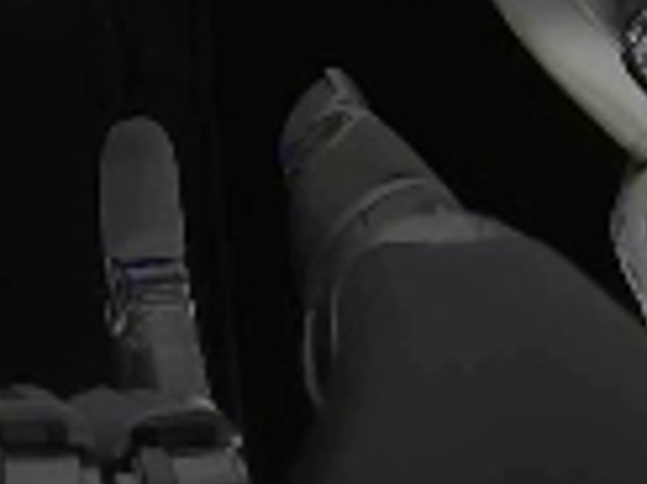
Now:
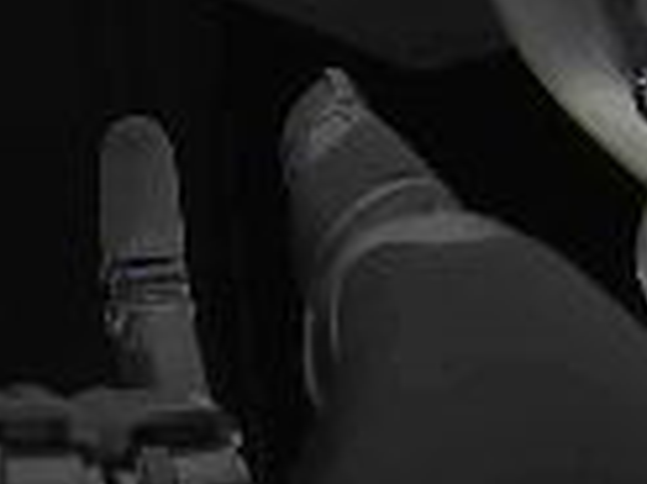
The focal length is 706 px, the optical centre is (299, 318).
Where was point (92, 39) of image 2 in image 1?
out of view
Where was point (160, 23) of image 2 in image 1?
out of view
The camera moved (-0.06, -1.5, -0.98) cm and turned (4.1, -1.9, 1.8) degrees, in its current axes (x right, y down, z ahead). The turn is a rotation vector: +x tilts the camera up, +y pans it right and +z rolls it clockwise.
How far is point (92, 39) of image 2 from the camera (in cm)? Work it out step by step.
Match in image 1: out of view, so can't triangulate
Depth ≈ 78.8 cm
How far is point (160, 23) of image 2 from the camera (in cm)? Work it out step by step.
Match in image 1: out of view, so can't triangulate
Depth ≈ 89.1 cm
